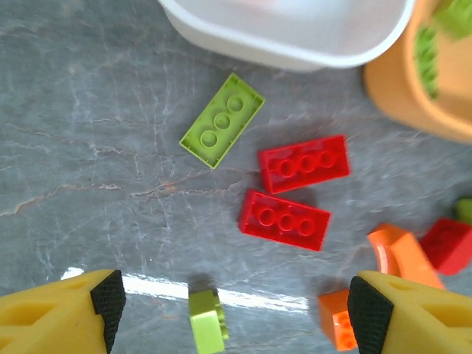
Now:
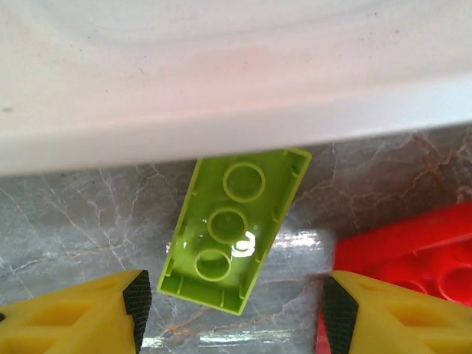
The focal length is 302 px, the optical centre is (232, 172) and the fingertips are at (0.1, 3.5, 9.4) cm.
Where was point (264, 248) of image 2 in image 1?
[234, 139]
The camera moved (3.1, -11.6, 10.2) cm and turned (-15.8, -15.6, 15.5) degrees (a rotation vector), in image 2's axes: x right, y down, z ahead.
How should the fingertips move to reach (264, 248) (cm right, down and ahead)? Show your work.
Same point in image 1: (234, 139)
Lens distortion: small
Without the rotation = (234, 139) rotated by (15.8, 15.6, -15.5) degrees = (299, 36)
Disparity in y = 36 − 248 = -212 px
Pixels from centre = 36 − 172 = -136 px
Depth = (focal length × move down − pixels from centre × move ahead) / disparity = (302 × (-11.6) − (-136) × 10.2) / (-212) = (-3503.2 − (-1387.2)) / (-212) = -2116 / (-212) = 10.0 cm
Right of the camera = (x − centre x) × depth / focal length = (264 − 232) × 10.0 / 302 = 1.1 cm
Down from the camera = (y − centre y) × depth / focal length = (248 − 172) × 10.0 / 302 = 2.5 cm
Offset = (right, down, depth) − fingertips = (1.1, 2.5, 10.0) − (0.1, 3.5, 9.4) = (1.0, -1.0, 0.6) cm
Between the fingers? maybe
